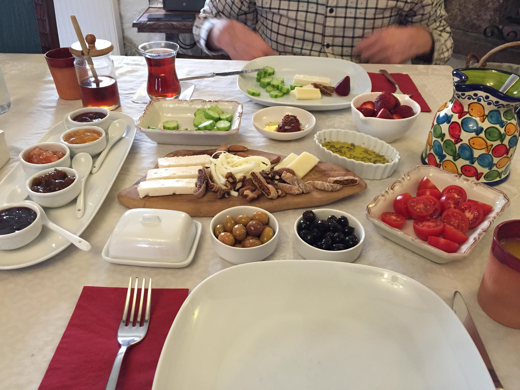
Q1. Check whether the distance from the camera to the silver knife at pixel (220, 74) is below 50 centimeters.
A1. Nope

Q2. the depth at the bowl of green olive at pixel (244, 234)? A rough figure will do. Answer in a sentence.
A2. Its depth is about 64 centimeters.

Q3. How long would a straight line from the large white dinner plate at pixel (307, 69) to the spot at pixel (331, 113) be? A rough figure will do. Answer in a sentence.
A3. It comes to 20 centimeters.

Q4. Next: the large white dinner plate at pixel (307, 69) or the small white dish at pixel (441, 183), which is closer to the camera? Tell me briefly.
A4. The small white dish.

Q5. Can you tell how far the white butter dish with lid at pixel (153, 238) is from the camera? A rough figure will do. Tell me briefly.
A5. Maybe 63 centimeters.

